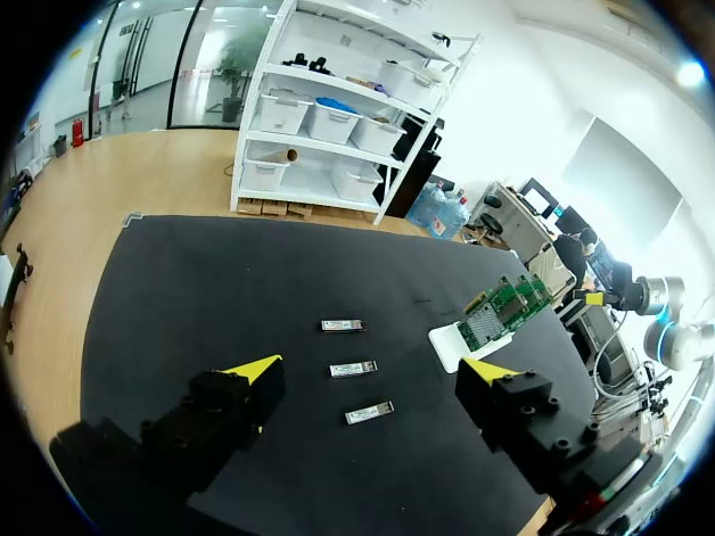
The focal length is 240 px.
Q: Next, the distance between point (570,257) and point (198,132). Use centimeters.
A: 409.8 cm
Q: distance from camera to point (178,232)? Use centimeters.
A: 31.0 cm
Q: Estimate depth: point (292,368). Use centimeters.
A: 25.5 cm
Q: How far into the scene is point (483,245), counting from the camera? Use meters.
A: 2.667 m
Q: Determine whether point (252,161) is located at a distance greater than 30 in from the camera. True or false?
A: true
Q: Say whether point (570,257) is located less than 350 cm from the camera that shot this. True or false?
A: true
